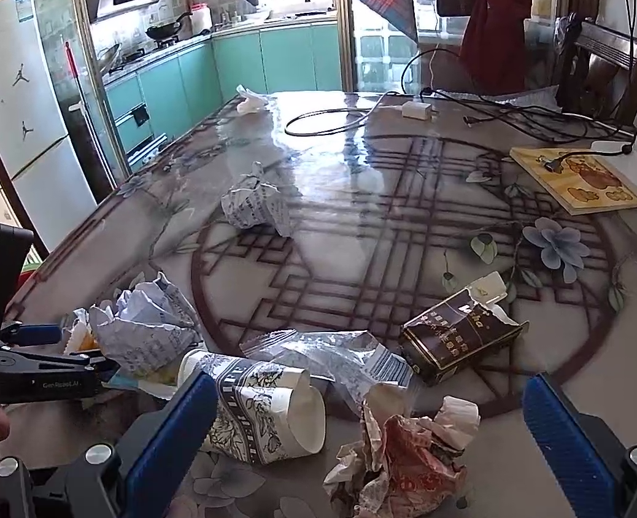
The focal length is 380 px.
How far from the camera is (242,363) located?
8.69 inches

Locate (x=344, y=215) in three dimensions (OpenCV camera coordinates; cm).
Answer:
(2.7, -4.5, 39.1)

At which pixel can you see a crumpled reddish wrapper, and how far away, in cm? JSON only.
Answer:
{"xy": [406, 466], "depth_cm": 16.2}

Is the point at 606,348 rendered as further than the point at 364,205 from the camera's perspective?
No

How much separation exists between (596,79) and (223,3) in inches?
127.34

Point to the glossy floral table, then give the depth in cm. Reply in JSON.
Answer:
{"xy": [369, 202], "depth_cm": 40.3}

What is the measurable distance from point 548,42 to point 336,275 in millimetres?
1099

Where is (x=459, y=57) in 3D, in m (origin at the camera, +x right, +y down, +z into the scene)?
(0.395, -0.598, 0.940)

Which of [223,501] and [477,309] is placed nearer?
[223,501]

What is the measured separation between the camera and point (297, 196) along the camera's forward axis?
43.3 cm

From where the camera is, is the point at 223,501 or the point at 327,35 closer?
the point at 223,501

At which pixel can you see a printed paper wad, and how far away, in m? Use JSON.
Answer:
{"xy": [256, 205], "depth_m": 0.359}

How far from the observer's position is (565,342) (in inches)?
9.22

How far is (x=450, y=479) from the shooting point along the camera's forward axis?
0.490 feet

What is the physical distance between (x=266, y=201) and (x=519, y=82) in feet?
3.275

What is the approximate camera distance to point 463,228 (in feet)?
1.156

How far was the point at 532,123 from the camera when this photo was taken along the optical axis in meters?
0.542

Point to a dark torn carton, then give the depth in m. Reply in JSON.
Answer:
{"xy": [455, 337], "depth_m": 0.224}

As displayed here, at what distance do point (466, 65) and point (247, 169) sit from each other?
807mm

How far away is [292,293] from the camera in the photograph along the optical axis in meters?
0.316

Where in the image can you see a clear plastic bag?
(332, 349)

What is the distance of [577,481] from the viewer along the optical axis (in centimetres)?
6.1
